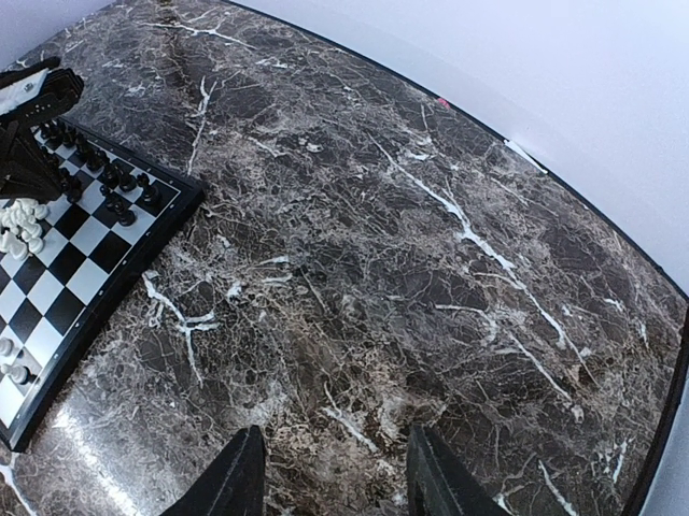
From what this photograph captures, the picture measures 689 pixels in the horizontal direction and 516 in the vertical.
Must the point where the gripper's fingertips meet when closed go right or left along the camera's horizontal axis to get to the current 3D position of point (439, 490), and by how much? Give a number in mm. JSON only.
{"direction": "right", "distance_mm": 22}

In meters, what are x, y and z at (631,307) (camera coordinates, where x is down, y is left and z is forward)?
(0.051, -0.307, 0.295)

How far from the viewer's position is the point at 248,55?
1.429 ft

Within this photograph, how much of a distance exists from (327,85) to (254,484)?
420 mm

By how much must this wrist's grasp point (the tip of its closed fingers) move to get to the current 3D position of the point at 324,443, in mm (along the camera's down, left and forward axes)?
(75, 7, 139)

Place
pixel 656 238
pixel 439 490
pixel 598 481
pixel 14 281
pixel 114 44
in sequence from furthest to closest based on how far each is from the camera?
1. pixel 114 44
2. pixel 656 238
3. pixel 14 281
4. pixel 598 481
5. pixel 439 490

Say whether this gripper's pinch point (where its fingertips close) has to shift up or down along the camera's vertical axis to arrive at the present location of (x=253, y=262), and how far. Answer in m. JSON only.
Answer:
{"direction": "up", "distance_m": 0.049}

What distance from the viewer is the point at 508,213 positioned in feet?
1.100

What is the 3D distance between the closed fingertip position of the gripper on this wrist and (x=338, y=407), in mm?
160

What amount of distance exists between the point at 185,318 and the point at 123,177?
0.149m

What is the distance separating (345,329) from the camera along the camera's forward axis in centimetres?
27.2

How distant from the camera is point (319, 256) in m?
0.300

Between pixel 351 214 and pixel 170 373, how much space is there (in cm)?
19.9

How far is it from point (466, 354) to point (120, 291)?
10.98 inches

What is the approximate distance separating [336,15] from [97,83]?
355 mm

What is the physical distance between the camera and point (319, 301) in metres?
0.282

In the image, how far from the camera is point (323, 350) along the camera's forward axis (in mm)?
264

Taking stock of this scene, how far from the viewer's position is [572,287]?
0.301 metres

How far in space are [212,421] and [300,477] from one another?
0.238 feet

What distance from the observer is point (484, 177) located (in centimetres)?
35.5

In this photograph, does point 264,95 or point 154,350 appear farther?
point 264,95

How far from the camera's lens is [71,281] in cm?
25.5

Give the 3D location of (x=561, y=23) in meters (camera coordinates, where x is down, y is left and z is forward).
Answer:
(-0.235, -0.226, 0.267)

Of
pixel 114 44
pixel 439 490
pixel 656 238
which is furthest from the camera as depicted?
pixel 114 44

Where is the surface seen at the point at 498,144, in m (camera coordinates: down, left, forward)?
(-0.131, -0.188, 0.381)

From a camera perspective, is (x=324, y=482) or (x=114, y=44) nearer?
(x=324, y=482)

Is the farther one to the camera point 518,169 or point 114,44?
point 114,44
